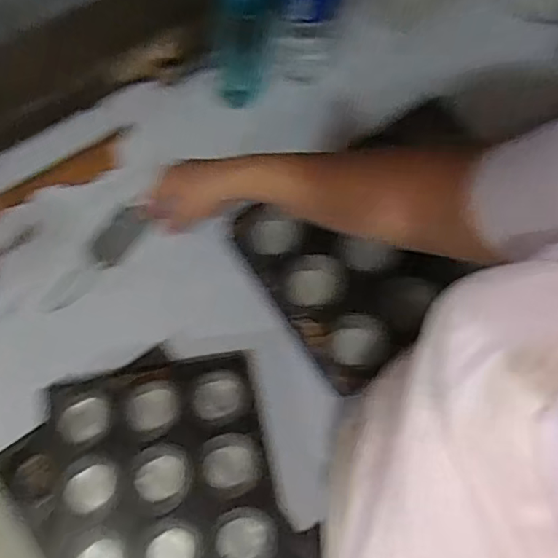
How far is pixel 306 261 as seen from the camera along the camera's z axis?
0.709 meters

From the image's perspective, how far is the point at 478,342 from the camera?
295 mm

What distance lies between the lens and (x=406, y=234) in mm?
531

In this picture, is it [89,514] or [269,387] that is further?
[269,387]

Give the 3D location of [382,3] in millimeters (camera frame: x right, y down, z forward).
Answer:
(172, -469, 970)

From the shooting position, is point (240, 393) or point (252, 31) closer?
point (240, 393)

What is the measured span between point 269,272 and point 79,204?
0.307m

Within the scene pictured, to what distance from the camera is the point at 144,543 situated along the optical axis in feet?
2.029

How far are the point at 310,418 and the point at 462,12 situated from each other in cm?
80.0

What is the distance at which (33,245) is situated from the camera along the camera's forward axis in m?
0.745

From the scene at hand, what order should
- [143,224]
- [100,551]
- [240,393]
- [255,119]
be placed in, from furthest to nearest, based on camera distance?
[255,119]
[143,224]
[240,393]
[100,551]

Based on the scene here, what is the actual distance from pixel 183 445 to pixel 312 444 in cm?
15.9

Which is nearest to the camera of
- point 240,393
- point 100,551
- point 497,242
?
point 497,242

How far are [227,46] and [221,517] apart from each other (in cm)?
65.7

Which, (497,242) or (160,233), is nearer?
(497,242)

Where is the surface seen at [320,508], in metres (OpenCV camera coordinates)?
(0.046, 0.273, 0.671)

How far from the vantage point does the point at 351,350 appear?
2.217 feet

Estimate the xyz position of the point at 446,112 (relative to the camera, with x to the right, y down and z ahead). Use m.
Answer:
(0.226, -0.230, 0.801)

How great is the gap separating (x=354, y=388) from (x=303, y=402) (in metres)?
0.072

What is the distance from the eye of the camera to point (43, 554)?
595mm

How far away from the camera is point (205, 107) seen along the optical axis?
0.877 m

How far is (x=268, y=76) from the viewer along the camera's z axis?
2.902ft

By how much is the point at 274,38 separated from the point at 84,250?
0.420 metres
